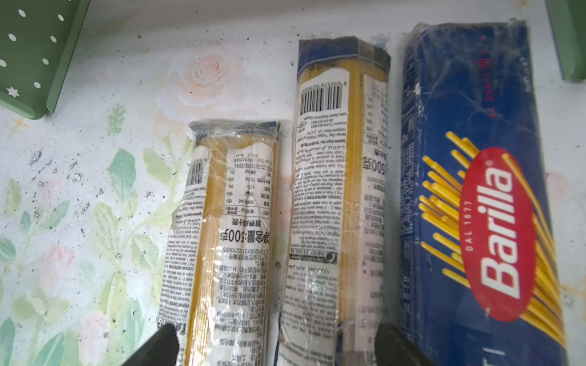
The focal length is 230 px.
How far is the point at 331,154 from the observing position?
0.515 feet

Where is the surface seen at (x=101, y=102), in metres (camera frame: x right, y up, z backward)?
(-0.216, 0.084, -0.254)

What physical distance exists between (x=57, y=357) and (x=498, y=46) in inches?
15.62

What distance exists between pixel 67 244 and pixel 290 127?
0.239 meters

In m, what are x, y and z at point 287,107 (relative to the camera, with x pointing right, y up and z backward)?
(-0.005, 0.063, -0.216)

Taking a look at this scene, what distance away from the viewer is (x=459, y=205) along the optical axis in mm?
134

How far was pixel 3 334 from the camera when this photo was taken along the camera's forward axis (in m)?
0.188

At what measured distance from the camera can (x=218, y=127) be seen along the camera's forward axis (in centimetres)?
18.3

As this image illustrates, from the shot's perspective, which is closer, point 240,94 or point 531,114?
point 531,114

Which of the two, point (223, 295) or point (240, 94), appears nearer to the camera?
point (223, 295)

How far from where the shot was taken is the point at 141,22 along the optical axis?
0.920 feet

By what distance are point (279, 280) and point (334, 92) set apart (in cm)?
13.4

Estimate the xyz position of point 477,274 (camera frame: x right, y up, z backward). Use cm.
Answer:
(9.4, -4.4, -12.2)

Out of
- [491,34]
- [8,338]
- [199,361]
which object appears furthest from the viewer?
[8,338]

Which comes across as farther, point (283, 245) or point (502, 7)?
point (502, 7)

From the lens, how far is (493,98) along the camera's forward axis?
0.148m

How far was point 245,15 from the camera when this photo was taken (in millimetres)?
258

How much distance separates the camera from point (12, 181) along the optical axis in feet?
0.787

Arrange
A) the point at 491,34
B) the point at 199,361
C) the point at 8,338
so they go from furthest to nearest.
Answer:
the point at 8,338 > the point at 491,34 > the point at 199,361

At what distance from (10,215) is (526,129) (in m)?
0.445

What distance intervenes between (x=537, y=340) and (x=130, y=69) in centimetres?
38.3

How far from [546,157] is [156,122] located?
0.321m

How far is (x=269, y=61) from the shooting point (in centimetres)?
23.5
